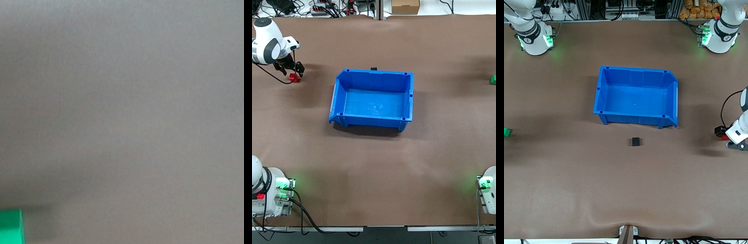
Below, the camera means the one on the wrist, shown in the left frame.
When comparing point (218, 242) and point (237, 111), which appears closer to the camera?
point (237, 111)

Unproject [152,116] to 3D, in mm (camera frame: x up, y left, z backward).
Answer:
(3, -23, -347)

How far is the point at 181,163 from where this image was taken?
0.363 m

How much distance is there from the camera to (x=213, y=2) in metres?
0.332

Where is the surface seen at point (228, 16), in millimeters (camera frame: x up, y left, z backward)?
(76, -76, -337)

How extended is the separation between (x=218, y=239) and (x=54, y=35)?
0.232m

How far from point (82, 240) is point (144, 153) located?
0.312 ft

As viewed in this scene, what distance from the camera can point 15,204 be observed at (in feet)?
1.127

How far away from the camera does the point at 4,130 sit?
12.79 inches

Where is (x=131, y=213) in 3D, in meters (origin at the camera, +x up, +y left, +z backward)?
(-0.081, -0.009, -0.367)

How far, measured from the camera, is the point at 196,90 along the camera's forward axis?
348mm

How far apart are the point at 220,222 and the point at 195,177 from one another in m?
0.053

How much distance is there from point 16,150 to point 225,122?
0.560 feet

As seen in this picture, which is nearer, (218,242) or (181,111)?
(181,111)

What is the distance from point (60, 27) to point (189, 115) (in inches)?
4.86

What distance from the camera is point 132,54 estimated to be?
33.0cm

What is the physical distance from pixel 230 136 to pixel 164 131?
0.056m

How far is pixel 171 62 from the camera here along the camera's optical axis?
338 millimetres

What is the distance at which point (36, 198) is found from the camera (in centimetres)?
34.6

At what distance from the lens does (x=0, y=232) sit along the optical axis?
313 mm

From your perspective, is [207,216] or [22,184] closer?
[22,184]
